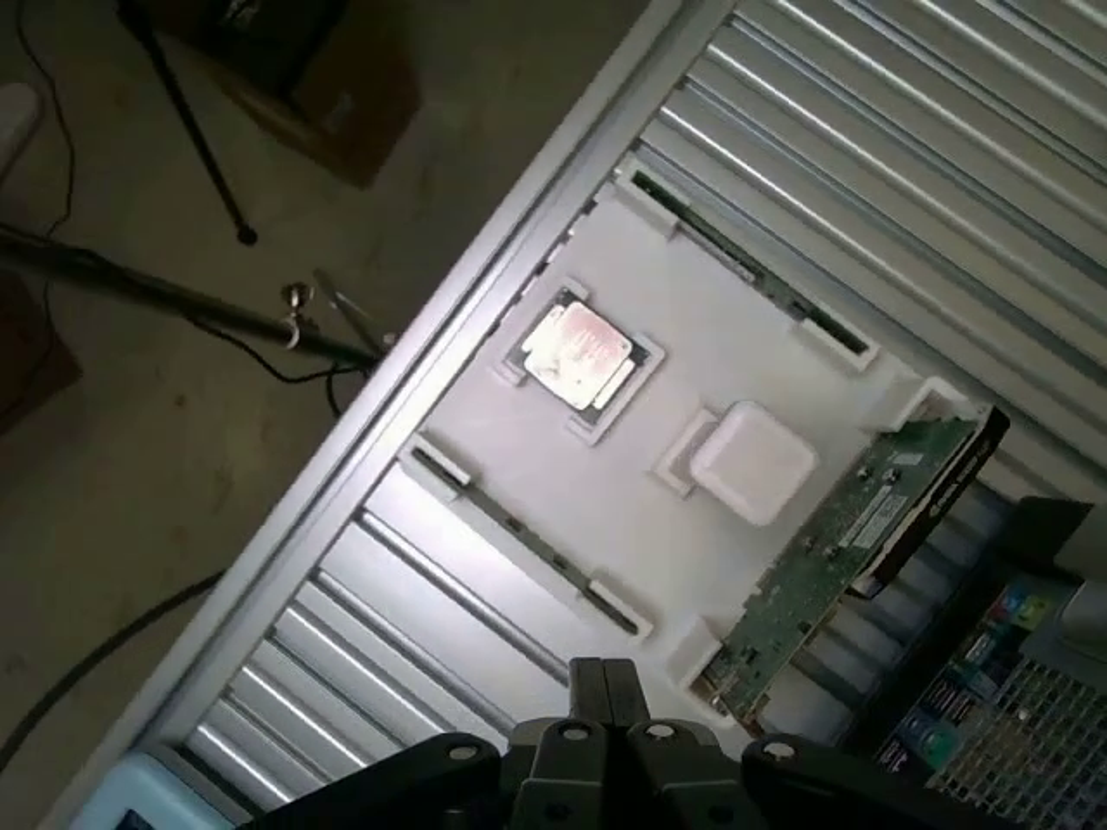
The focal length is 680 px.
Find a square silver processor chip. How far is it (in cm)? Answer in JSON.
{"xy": [578, 353], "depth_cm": 32.8}
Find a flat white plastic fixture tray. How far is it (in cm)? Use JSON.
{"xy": [694, 370], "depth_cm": 33.6}
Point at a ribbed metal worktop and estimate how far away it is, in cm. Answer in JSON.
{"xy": [967, 156], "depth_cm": 33.9}
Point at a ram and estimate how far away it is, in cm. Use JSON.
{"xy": [742, 258], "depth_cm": 31.4}
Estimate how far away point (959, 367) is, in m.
0.335
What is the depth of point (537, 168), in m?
0.354
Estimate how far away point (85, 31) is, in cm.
132.9
